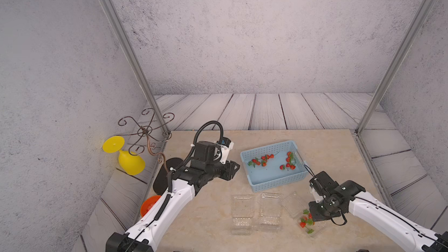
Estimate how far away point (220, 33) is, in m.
0.858
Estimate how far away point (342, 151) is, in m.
1.143
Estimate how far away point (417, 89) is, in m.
0.836
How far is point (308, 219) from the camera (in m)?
0.873
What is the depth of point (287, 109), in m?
1.152
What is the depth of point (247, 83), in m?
1.043
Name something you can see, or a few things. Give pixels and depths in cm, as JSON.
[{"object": "dark wire jewellery stand", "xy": [146, 129], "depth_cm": 80.2}, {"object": "yellow plastic goblet", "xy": [131, 163], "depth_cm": 78.9}]
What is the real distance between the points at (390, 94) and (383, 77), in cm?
9.1
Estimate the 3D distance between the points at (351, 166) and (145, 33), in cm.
114.8
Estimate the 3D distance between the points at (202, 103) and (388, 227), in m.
0.978
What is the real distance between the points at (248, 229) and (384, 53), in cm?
99.0
